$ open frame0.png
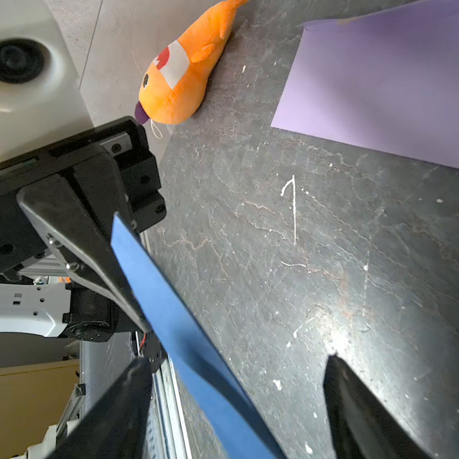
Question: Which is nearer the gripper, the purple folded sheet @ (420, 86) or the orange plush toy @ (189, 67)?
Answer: Go with the purple folded sheet.

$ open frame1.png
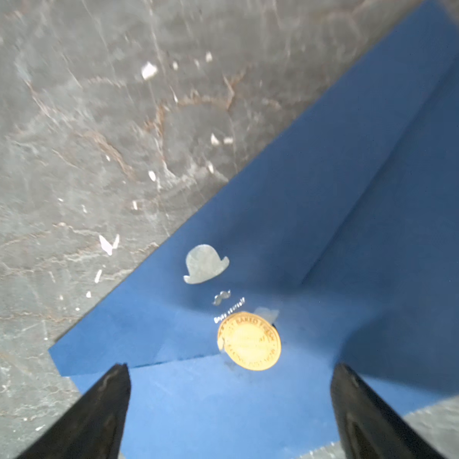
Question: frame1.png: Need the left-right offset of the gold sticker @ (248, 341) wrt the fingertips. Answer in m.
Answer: Roughly 0.006 m to the right for the gold sticker @ (248, 341).

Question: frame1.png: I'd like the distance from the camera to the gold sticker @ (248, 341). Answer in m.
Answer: Close to 0.112 m.

